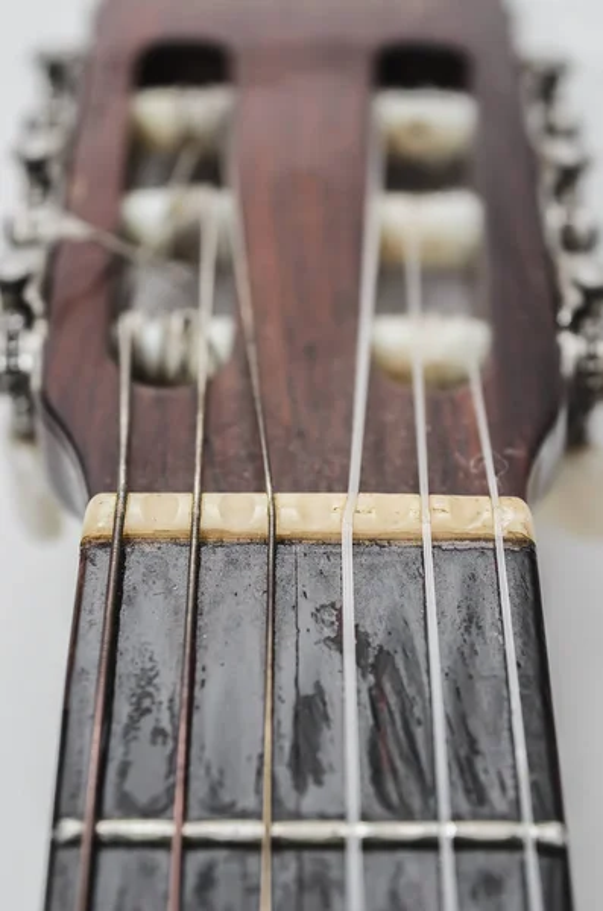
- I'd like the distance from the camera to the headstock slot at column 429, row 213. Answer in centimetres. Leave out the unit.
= 25.8
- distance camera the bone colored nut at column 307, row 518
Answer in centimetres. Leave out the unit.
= 21.3
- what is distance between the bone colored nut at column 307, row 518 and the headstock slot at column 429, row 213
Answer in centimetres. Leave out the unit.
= 6.4
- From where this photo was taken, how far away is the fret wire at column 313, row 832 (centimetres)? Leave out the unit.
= 19.3
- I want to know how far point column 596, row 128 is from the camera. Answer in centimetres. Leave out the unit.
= 32.2
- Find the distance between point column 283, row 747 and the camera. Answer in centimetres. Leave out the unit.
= 19.8
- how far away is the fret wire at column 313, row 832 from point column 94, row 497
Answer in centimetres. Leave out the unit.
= 4.9
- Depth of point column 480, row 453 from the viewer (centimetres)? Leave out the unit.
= 22.2
